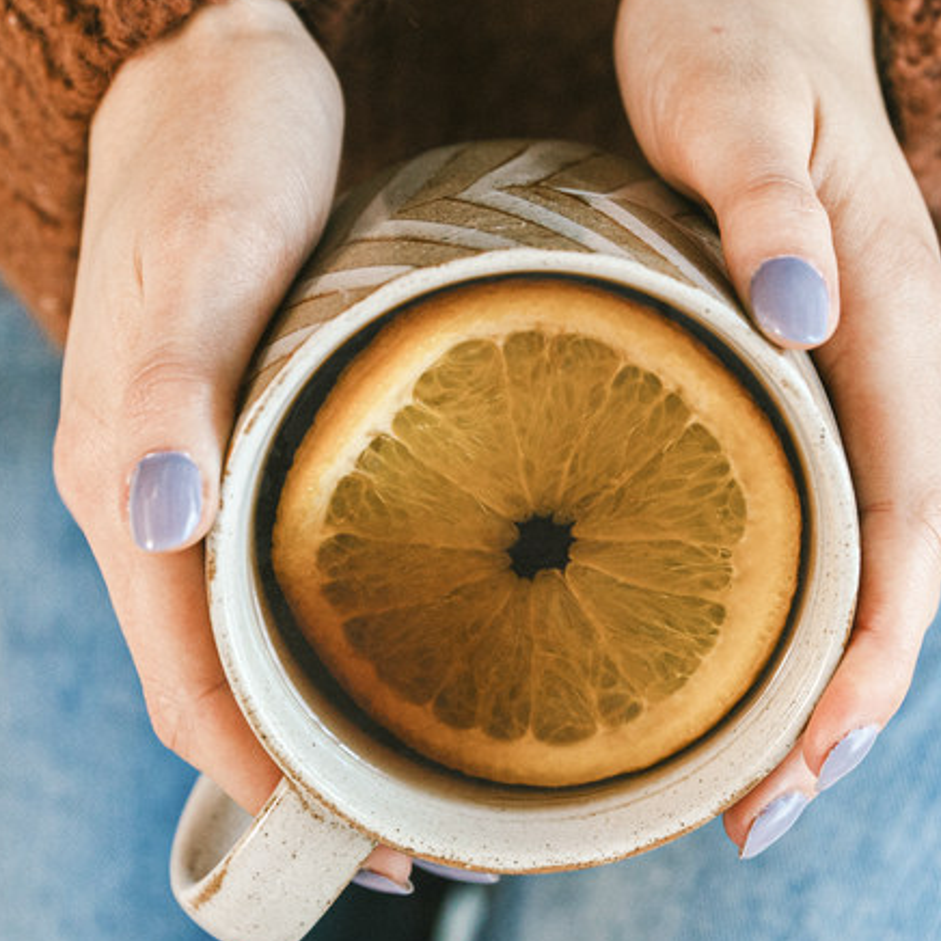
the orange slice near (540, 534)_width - 2.9 in.
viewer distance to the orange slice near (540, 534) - 10.9 in.
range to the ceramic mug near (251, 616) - 10.8 in.
